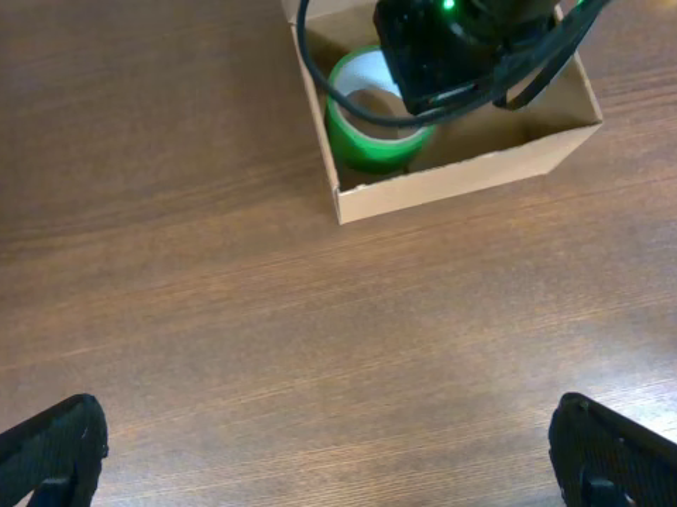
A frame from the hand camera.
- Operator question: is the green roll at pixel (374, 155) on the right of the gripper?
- Yes.
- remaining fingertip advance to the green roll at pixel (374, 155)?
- 0.305 meters.
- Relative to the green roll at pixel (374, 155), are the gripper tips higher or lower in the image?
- Lower.
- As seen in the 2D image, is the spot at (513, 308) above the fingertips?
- Yes.
